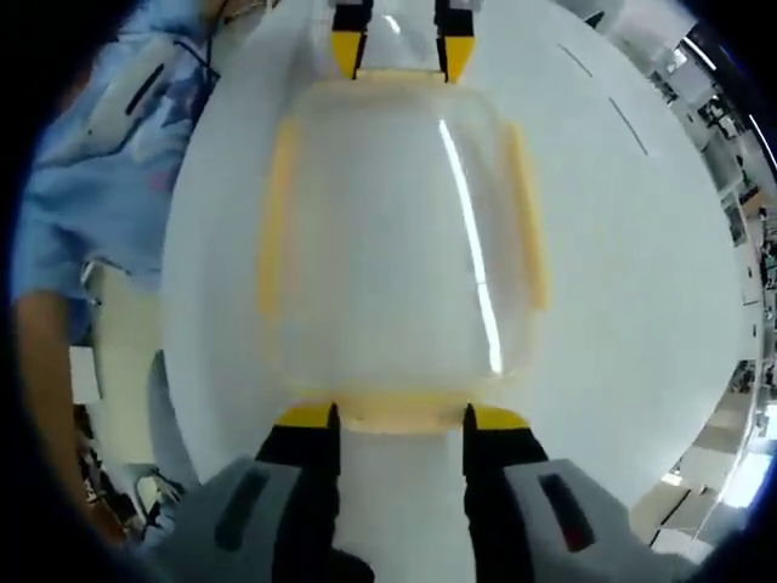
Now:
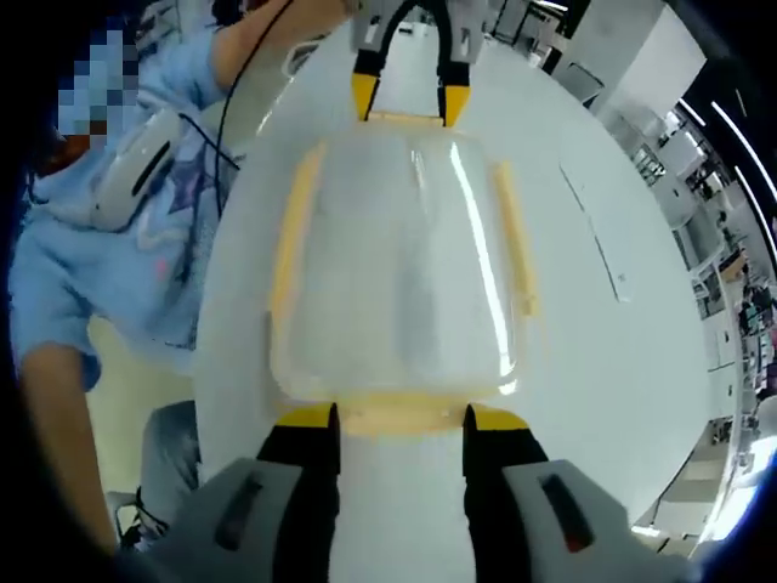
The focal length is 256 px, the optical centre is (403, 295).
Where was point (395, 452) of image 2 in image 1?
[417, 262]
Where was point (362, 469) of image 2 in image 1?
[369, 294]
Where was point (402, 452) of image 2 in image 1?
[428, 262]
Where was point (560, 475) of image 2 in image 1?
on the gripper
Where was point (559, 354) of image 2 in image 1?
[600, 175]
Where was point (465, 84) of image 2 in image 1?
moved
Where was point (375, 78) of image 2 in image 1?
moved
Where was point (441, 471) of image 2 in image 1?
[490, 296]
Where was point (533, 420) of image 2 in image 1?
[593, 241]
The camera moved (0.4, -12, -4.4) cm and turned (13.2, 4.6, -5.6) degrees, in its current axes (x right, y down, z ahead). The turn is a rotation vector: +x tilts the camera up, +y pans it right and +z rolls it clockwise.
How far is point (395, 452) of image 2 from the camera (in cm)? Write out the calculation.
In image 1: (417, 262)
Lens distortion: too large to triangulate
Depth ~ 19.0 cm
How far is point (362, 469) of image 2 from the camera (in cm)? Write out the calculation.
In image 1: (369, 294)
Lens distortion: too large to triangulate
Depth ~ 18.0 cm
